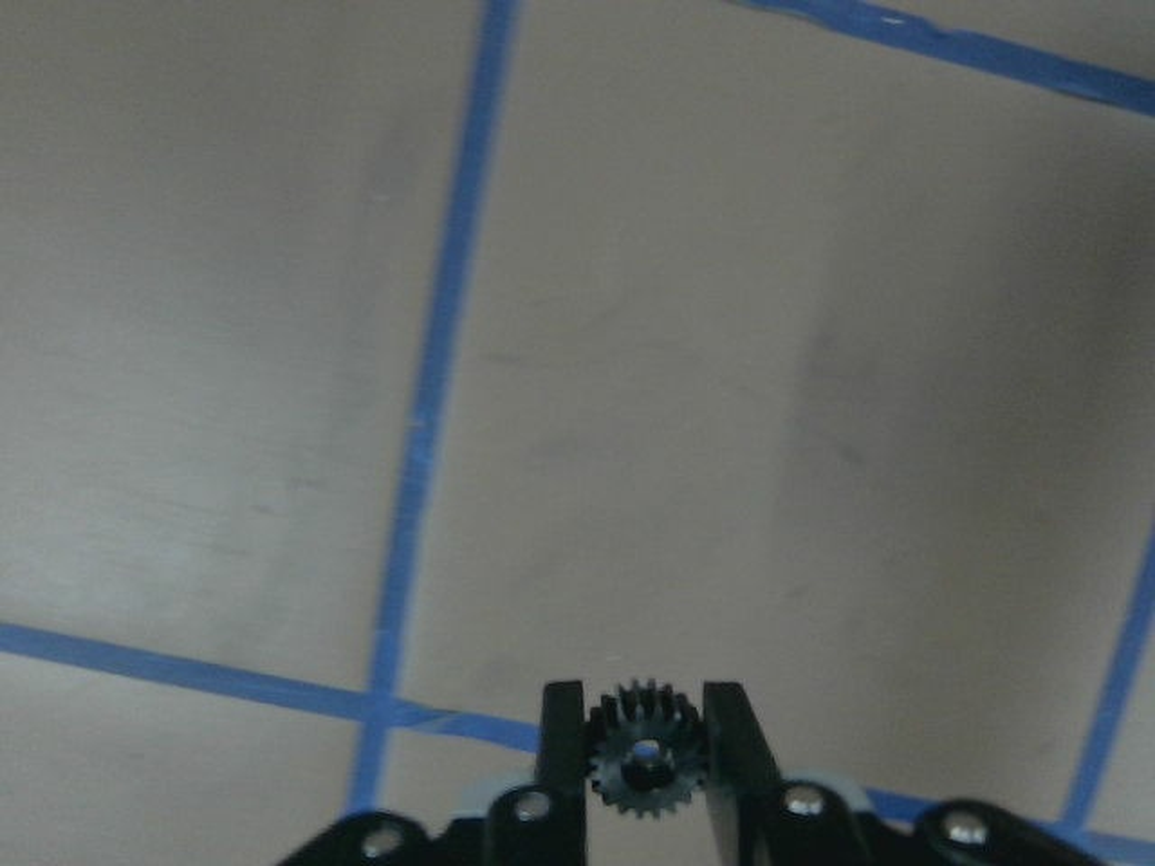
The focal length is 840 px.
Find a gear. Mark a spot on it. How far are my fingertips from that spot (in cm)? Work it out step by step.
Where the fingertips would meet: at (642, 735), depth: about 16.0 cm
Gear: at (646, 762), depth: about 13.5 cm
Ahead = object depth - fingertip depth = 13.5 - 16.0 = -2.5 cm
Right of the fingertips: about -0.1 cm
Down from the fingertips: about -0.5 cm
Straight-line distance = sqrt(ahead^2 + right^2 + down^2) = sqrt((-2.5)^2 + (-0.1)^2 + (-0.5)^2) = 2.6 cm
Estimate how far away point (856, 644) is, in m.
0.272
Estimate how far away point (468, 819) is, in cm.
11.0
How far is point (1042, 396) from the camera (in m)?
0.261
